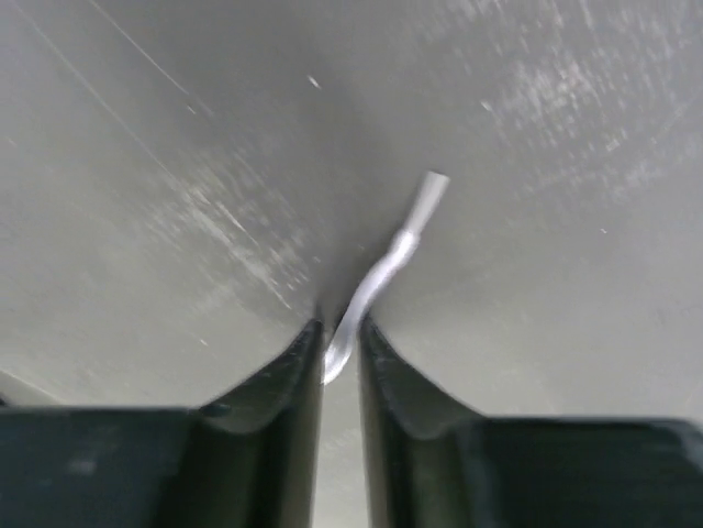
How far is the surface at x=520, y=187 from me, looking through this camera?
Roughly 120 mm

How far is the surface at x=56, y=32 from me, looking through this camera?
Roughly 105 mm

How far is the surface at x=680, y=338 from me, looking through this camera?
Roughly 146 mm

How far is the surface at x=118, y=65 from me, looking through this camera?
Roughly 109 mm

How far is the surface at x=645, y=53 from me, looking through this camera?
Roughly 100 mm

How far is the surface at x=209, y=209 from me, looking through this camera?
Roughly 130 mm

